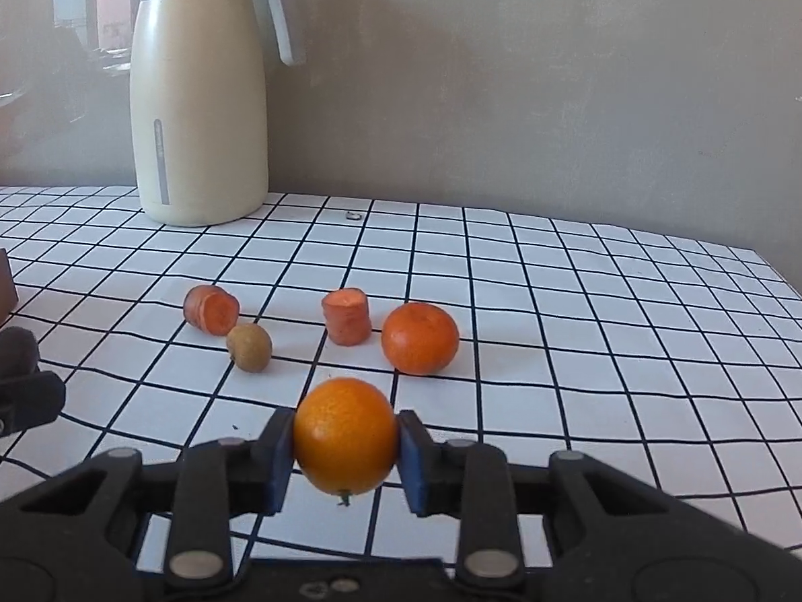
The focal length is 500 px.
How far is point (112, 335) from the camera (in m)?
0.309
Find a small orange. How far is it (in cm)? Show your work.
Location: (419, 339)
Edges: (382, 333), (458, 345)
Size in the image = √((458 - 382)² + (345 - 333)²) = 77 px
Physical size ≈ 4.2 cm
Depth = focal length · physical size / size in the image = 500 · 4.2 / 77 = 27.3 cm
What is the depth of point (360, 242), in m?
0.433
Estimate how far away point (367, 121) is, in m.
0.507
